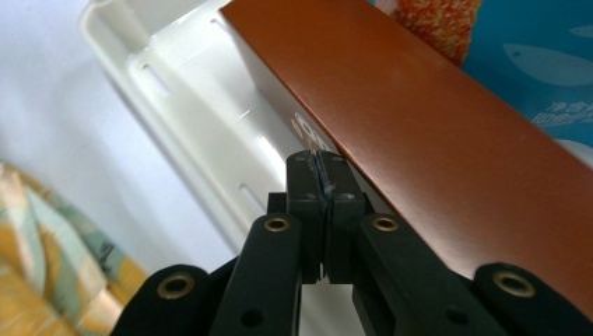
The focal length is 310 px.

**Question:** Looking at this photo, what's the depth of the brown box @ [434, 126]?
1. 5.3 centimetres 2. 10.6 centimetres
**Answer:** 2. 10.6 centimetres

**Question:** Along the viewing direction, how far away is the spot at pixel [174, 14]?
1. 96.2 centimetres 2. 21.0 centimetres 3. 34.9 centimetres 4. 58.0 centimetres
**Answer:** 2. 21.0 centimetres

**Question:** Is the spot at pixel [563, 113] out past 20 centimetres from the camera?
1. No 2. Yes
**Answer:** 1. No

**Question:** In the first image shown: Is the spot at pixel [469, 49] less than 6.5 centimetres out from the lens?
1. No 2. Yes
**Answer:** 1. No

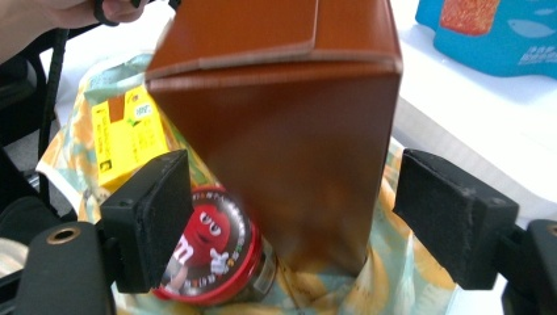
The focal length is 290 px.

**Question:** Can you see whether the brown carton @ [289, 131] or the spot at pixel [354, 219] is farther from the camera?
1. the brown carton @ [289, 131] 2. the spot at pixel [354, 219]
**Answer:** 2. the spot at pixel [354, 219]

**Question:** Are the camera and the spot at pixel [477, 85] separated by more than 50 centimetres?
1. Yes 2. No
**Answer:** 2. No

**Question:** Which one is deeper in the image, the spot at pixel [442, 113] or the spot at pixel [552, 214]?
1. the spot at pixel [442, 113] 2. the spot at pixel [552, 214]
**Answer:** 1. the spot at pixel [442, 113]

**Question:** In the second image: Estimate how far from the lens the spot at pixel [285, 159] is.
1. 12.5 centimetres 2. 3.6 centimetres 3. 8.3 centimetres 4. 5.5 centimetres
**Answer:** 3. 8.3 centimetres

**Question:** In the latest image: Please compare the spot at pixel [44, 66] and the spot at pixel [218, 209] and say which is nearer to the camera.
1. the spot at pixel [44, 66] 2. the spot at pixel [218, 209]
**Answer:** 2. the spot at pixel [218, 209]

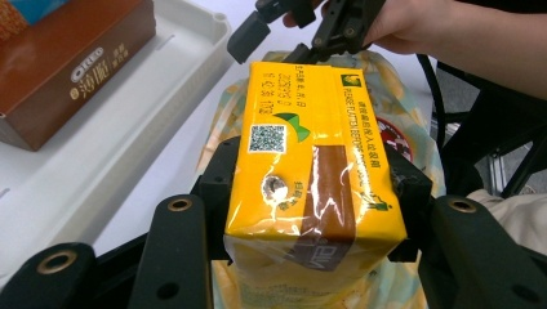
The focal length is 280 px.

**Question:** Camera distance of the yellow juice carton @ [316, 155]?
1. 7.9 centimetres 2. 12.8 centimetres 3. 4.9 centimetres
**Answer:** 1. 7.9 centimetres

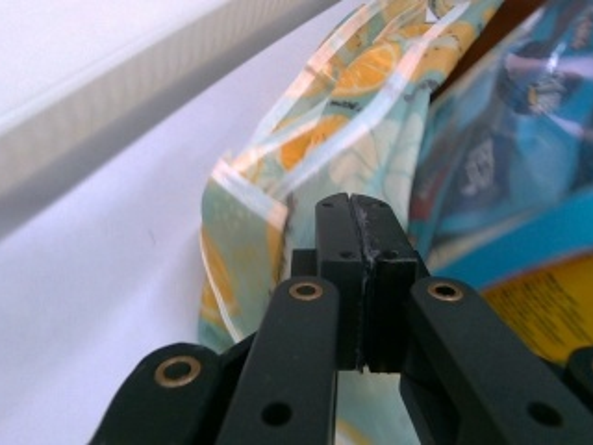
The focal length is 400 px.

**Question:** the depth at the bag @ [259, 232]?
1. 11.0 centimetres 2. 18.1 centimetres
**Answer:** 1. 11.0 centimetres

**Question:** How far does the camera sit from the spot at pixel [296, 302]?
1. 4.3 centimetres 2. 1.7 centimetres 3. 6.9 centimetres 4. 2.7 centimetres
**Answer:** 3. 6.9 centimetres

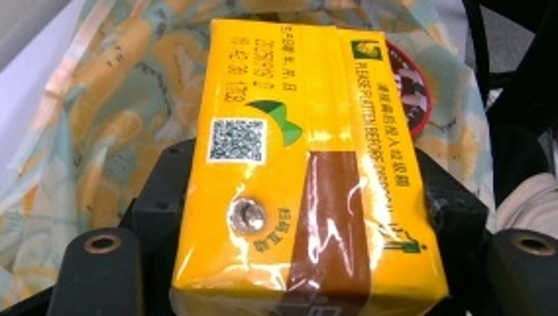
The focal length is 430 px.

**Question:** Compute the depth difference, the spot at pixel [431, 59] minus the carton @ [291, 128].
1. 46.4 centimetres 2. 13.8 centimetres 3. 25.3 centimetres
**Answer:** 2. 13.8 centimetres

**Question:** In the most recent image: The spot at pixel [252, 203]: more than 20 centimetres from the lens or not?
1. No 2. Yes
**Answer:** 1. No

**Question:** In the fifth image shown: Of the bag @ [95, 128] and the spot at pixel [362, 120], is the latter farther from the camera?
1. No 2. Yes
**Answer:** 1. No

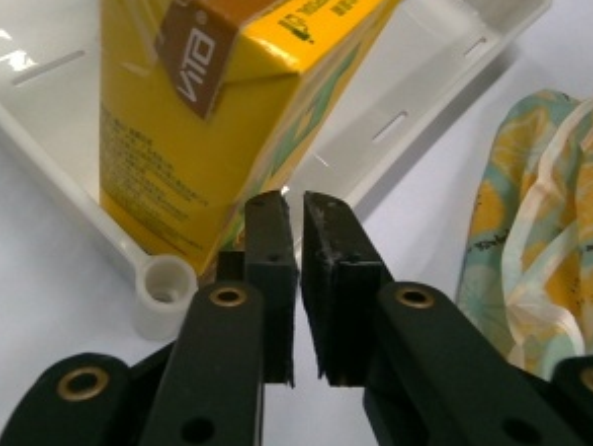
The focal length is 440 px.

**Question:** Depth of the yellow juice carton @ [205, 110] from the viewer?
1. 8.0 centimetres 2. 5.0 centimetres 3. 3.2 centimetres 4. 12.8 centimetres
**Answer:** 1. 8.0 centimetres

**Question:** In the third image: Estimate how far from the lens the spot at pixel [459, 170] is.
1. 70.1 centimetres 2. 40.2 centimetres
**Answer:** 2. 40.2 centimetres

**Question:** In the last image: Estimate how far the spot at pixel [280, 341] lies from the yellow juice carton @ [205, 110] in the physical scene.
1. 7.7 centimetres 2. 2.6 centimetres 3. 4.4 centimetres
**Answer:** 3. 4.4 centimetres

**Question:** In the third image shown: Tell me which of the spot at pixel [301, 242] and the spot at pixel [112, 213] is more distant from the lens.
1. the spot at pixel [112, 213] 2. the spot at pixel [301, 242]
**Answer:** 1. the spot at pixel [112, 213]

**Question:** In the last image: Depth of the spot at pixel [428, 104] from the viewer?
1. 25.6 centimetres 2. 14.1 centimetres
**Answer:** 1. 25.6 centimetres

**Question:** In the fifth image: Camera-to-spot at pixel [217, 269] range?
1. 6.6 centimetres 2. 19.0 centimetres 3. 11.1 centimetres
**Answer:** 1. 6.6 centimetres

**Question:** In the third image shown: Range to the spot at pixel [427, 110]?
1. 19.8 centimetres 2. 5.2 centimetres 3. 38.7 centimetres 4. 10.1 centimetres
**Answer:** 3. 38.7 centimetres

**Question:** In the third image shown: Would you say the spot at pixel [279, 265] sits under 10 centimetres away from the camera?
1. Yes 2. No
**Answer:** 1. Yes

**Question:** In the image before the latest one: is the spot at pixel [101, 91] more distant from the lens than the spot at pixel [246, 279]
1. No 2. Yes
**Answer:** 2. Yes

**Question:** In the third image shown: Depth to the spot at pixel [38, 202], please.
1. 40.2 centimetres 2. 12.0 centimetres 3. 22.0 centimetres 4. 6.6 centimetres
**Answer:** 3. 22.0 centimetres

